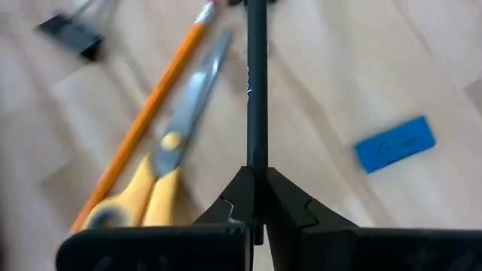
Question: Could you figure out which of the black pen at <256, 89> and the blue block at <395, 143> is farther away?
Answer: The blue block.

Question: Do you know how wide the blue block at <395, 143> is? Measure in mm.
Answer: 19mm.

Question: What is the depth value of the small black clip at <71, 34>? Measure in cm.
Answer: 15.4cm.

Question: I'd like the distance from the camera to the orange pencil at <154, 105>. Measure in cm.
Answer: 15.4cm.

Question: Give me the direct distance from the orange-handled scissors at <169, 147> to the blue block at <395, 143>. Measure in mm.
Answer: 139mm.

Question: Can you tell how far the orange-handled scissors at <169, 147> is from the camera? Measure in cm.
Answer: 15.2cm.

